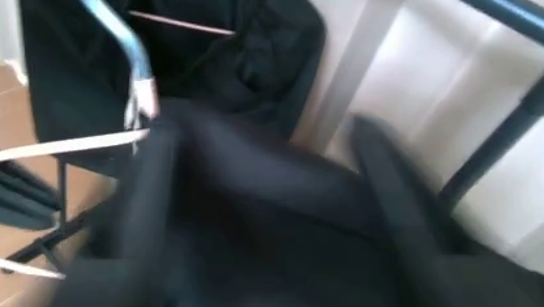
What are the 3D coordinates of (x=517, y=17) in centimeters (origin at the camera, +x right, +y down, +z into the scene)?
(18.0, -10.0, 32.3)

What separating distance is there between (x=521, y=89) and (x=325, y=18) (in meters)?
0.255

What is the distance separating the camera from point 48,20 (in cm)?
56.3

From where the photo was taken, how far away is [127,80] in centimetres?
59.5

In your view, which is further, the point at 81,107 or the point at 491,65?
the point at 81,107

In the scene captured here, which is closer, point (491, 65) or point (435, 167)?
point (491, 65)

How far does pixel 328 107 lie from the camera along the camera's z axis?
67.2 centimetres

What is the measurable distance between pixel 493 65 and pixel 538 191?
0.181 metres

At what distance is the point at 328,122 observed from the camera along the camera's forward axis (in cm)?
68.2

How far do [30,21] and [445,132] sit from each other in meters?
0.595

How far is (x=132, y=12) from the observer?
21.07 inches

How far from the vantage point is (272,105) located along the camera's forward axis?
604 millimetres

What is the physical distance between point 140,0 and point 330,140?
0.359 metres

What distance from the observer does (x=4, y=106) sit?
5.172ft

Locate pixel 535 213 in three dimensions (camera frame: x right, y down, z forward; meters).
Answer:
(0.338, 0.077, 0.574)

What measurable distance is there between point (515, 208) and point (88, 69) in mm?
618

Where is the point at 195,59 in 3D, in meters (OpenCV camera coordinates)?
(-0.111, -0.134, 0.591)

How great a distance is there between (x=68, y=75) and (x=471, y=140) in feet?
1.843

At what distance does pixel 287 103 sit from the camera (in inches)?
23.95

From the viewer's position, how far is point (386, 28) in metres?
0.544
